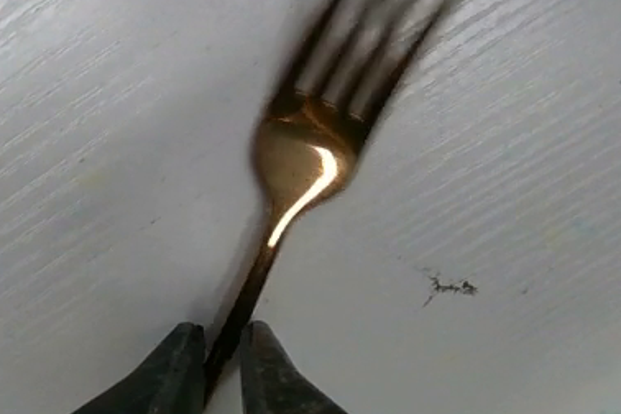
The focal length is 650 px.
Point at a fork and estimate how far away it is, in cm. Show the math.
Position in the image: (335, 86)
Edge pixels: (262, 120), (353, 175)
Apparent size = √((353 - 262)² + (175 - 120)²) = 106 px
True size ≈ 2.3 cm
Distance = focal length · true size / apparent size = 650 · 2.3 / 106 = 14.1 cm
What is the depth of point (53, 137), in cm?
12.7
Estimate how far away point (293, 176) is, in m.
0.135
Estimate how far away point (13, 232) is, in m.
0.134
